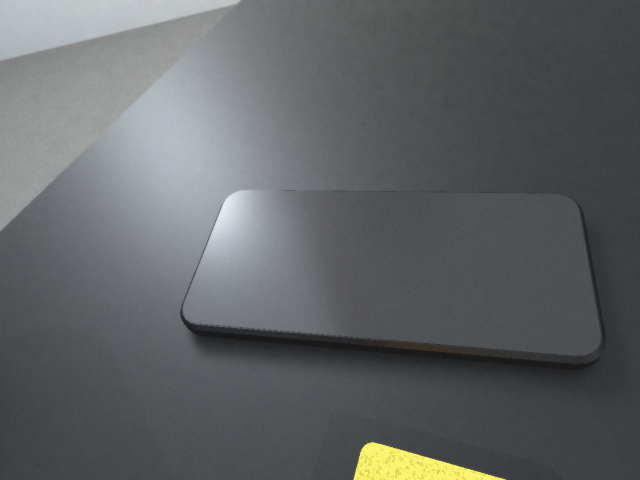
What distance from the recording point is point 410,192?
0.697ft

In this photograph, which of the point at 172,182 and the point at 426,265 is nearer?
the point at 426,265

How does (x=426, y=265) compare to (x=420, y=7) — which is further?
(x=420, y=7)

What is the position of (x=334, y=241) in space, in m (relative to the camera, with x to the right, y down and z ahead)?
(0.006, 0.001, 0.203)

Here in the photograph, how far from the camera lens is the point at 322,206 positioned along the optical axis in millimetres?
216

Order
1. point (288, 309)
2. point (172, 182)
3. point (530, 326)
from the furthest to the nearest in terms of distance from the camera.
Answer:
point (172, 182) → point (288, 309) → point (530, 326)

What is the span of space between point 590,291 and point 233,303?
130 millimetres

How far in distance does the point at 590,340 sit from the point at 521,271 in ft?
0.106

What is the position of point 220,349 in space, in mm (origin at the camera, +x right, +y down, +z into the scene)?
(-39, 43, 190)

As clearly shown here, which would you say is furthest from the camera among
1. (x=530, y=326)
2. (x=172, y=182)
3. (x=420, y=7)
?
(x=420, y=7)

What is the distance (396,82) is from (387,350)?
0.166 meters

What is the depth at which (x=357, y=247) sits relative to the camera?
0.199m

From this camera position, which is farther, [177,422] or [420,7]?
[420,7]

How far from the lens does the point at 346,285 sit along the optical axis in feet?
0.618

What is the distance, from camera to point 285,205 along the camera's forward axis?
22.1cm

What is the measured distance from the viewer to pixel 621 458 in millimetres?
144

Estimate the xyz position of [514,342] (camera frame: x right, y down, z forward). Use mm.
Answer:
(65, 34, 163)

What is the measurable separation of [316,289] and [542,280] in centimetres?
8.3

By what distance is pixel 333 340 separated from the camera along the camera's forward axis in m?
0.176

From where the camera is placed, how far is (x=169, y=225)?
238 millimetres

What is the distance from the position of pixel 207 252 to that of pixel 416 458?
122 millimetres

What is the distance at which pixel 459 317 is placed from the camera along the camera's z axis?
0.564 feet

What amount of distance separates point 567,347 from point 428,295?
0.157 ft
